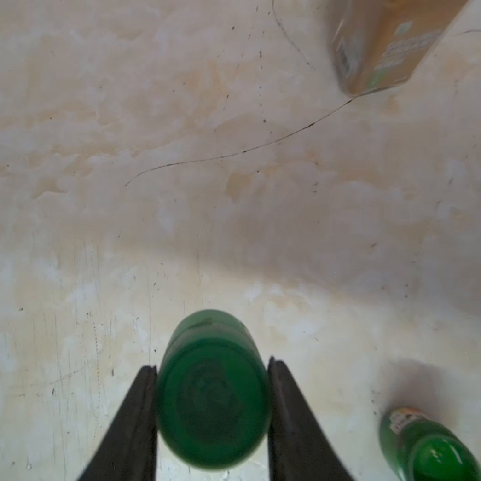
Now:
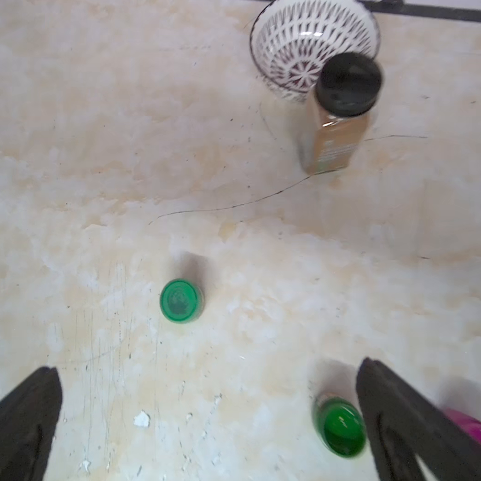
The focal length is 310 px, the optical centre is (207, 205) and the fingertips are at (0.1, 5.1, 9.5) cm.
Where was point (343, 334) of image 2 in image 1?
[416, 321]
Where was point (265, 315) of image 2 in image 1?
[301, 302]
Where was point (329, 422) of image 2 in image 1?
[419, 459]
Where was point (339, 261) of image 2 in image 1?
[404, 218]
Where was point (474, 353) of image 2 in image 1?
out of view
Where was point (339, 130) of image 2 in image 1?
out of view
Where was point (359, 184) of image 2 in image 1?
[425, 105]
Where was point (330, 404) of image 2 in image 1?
[417, 433]
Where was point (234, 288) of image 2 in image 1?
[255, 266]
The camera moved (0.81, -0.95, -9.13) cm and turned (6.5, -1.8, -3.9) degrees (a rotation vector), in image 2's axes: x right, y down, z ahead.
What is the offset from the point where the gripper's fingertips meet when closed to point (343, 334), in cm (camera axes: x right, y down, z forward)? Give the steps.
Match in image 1: (416, 321)
Lens distortion: small
Corrected for the turn = (416, 321) rotated by (-6.5, 1.8, 3.9) degrees = (432, 382)
Disparity in x = 432 - 343 = 89 px
Pixels from centre = 432 - 207 = 225 px
Depth = (focal length * move right - pixels from centre * move ahead) / disparity = (310 * 0.81 - 225 * (-9.13)) / 89 = (251.1 - (-2054.25)) / 89 = 2305.35 / 89 = 25.9 cm
Right of the camera: about 11.3 cm
Down from the camera: about 10.1 cm
From the fingertips = (right, down, depth) - fingertips = (11.3, 10.1, 25.9) - (0.1, 5.1, 9.5) = (11.2, 5.0, 16.4) cm
Would the fingertips close on that exact spot? no
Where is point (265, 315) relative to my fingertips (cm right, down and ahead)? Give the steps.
Match in image 1: (301, 302)
Lens distortion: small
Corrected for the turn = (301, 302) rotated by (-6.5, 1.8, 3.9) degrees = (308, 350)
Disparity in x = 308 - 265 = 43 px
Pixels from centre = 308 - 207 = 101 px
Depth = (focal length * move right - pixels from centre * move ahead) / disparity = (310 * 0.81 - 101 * (-9.13)) / 43 = (251.1 - (-922.13)) / 43 = 1173.23 / 43 = 27.3 cm
Right of the camera: about 5.1 cm
Down from the camera: about 9.1 cm
From the fingertips = (right, down, depth) - fingertips = (5.1, 9.1, 27.3) - (0.1, 5.1, 9.5) = (5.0, 4.0, 17.8) cm
Would the fingertips close on that exact spot? no
